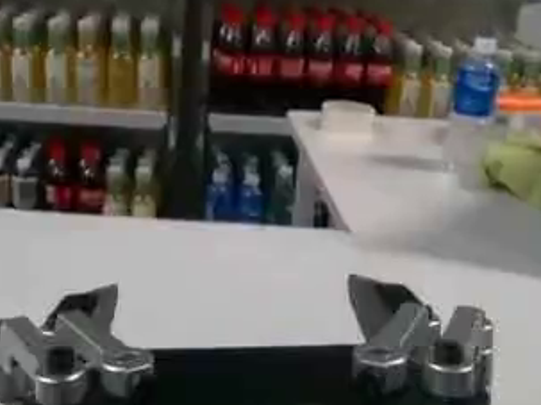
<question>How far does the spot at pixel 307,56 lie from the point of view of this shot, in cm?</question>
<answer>139.4 cm</answer>
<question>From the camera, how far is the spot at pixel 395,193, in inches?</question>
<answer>32.7 in</answer>
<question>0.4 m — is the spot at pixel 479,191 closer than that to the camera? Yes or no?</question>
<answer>No</answer>
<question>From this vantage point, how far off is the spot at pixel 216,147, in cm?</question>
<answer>160.3 cm</answer>
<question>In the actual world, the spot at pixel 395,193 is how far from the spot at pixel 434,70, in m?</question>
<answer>0.710 m</answer>
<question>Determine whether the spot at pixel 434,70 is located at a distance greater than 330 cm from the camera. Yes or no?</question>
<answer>No</answer>
